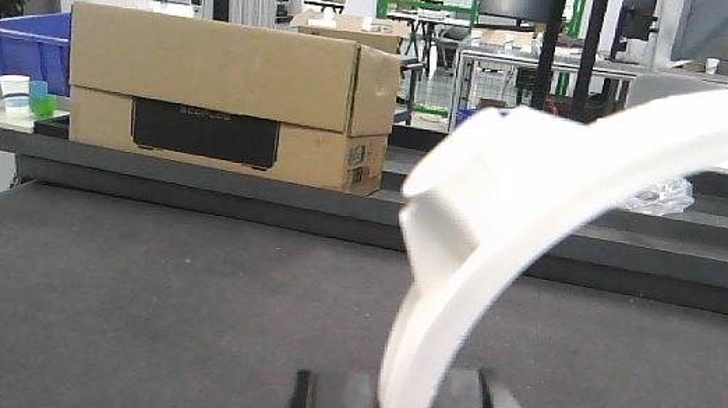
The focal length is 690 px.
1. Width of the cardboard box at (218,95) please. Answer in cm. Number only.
21
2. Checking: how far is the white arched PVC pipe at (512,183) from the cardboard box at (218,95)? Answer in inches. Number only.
39
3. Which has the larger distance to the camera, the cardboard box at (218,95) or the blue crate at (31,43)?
blue crate
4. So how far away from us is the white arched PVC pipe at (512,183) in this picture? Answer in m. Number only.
0.09
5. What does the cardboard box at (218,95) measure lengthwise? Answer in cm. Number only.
50
